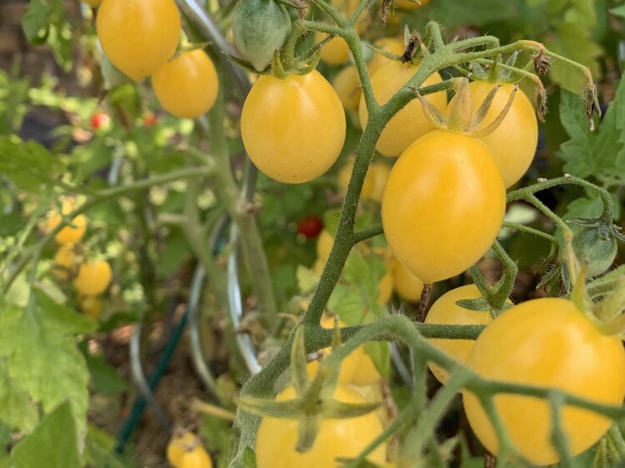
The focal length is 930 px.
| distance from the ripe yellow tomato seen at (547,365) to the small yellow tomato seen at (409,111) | 8.6 centimetres |
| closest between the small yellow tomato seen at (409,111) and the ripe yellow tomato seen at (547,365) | the ripe yellow tomato |
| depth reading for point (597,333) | 18.1 centimetres |
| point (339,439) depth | 18.9 centimetres |
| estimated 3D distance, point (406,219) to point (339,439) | 5.0 centimetres |
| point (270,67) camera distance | 24.6 centimetres |
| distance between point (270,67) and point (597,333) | 11.2 centimetres |
